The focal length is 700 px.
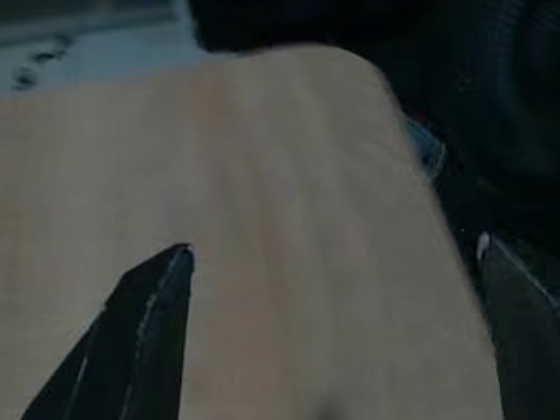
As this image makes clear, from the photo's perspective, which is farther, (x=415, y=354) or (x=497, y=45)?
(x=497, y=45)

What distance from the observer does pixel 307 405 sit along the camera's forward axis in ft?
0.634

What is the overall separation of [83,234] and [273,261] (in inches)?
2.56

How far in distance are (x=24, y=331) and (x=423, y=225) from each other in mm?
129

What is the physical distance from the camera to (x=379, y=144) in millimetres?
249

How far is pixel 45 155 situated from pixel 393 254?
0.431ft

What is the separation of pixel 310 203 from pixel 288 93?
5.1 cm

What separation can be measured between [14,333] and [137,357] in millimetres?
149

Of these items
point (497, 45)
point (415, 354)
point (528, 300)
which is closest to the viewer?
point (528, 300)

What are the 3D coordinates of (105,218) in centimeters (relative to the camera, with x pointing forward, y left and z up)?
(23.9, 5.9, -0.3)

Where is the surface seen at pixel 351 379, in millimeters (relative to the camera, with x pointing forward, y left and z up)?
(198, -20, -47)

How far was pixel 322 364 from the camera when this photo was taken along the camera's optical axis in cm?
20.2

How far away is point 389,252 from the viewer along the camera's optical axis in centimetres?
22.4

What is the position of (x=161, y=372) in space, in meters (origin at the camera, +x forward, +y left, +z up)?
(0.087, 0.014, -0.020)

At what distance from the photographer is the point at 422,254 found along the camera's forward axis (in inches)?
8.76

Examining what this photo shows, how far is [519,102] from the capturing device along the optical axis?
711mm

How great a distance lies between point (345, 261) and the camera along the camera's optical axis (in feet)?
0.735

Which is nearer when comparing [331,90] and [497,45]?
[331,90]

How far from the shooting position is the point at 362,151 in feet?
0.813

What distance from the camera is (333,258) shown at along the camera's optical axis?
0.225m

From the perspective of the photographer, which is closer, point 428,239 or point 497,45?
point 428,239

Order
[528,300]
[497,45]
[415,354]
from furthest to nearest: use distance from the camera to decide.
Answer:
[497,45]
[415,354]
[528,300]

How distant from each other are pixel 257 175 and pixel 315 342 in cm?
6.6
